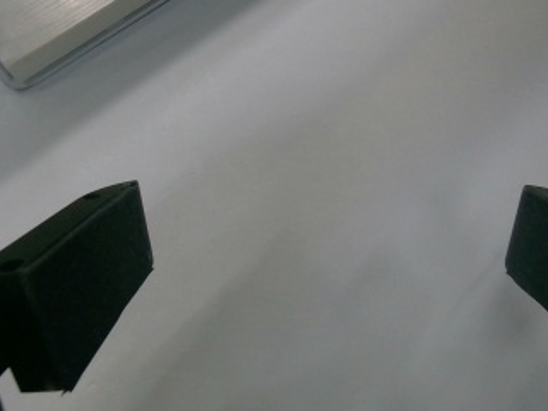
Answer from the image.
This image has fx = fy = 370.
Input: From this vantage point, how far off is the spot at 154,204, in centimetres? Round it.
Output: 15cm.
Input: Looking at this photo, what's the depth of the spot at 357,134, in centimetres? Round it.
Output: 15cm.
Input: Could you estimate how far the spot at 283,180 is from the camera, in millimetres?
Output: 145mm.
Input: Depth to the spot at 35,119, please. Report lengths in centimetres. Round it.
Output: 18cm.
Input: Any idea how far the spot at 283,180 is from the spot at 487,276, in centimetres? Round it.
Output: 8cm.
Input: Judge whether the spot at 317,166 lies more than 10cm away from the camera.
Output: Yes.
